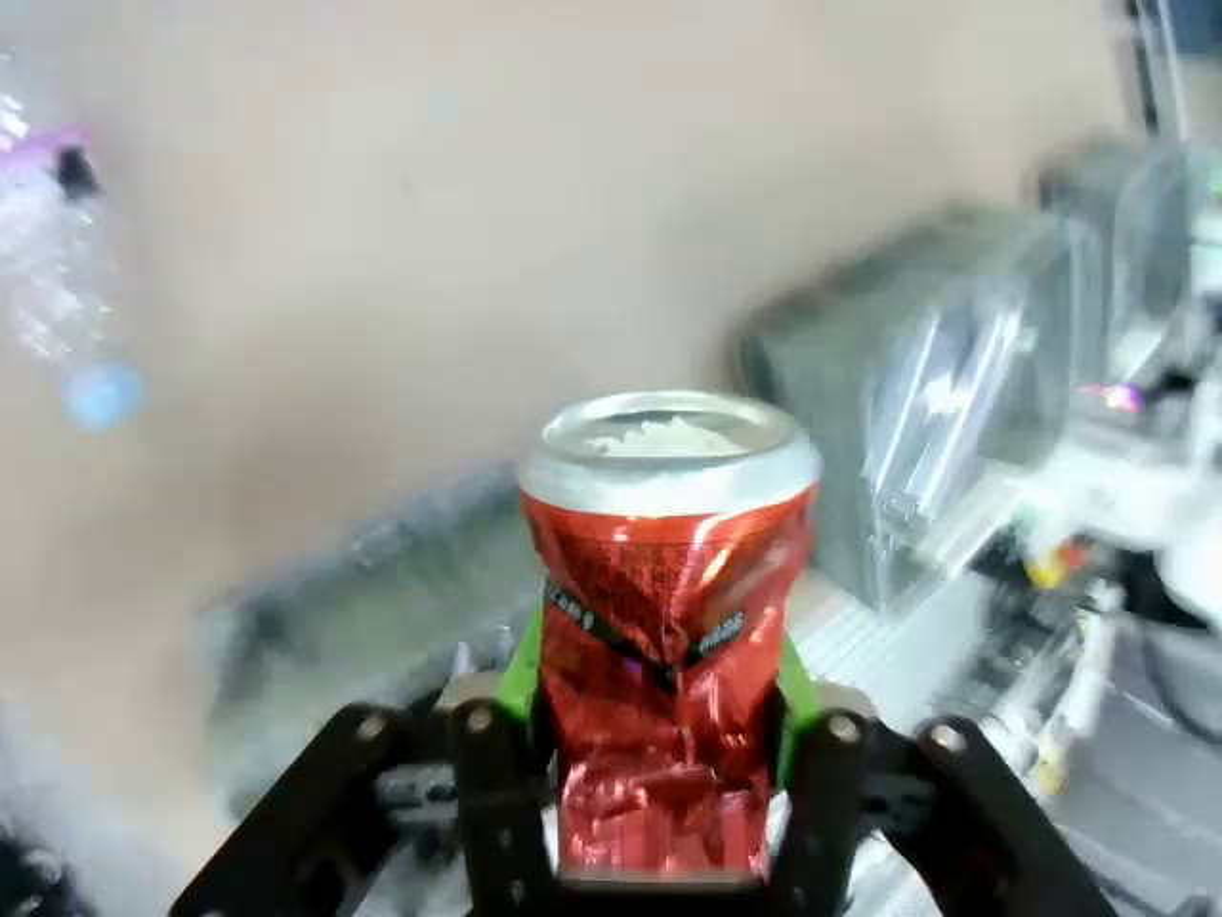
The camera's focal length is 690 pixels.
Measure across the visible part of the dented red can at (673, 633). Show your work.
Real size ≈ 4.1 cm
Opposite edges: (543, 633), (781, 633)
Size in pixels = 781 - 543 = 238 px
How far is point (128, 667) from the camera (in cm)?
29.3
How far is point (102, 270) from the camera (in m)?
0.24
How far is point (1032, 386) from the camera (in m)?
0.53
